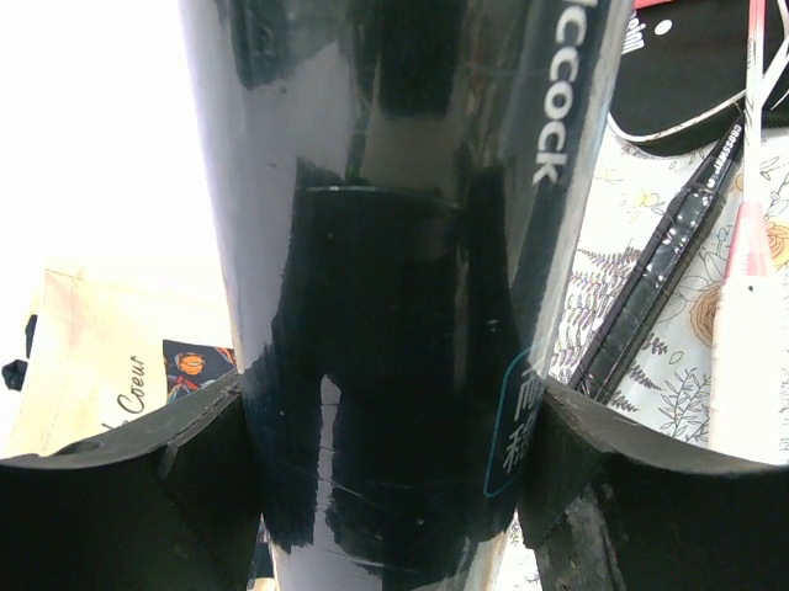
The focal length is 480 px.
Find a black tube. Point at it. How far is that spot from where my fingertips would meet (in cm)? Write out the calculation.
Where the fingertips would meet: pixel (390, 362), depth ~ 14.9 cm
Black tube: pixel (694, 209), depth ~ 26.1 cm
Ahead = object depth - fingertip depth = 26.1 - 14.9 = 11.2 cm
Right of the fingertips ~ 16.6 cm
Down from the fingertips ~ -6.9 cm
Distance = sqrt(ahead**2 + right**2 + down**2) = sqrt(11.2**2 + 16.6**2 + (-6.9)**2) = 21.2 cm
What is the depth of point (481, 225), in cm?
6.7
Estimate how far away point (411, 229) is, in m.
0.065
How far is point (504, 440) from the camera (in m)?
0.089
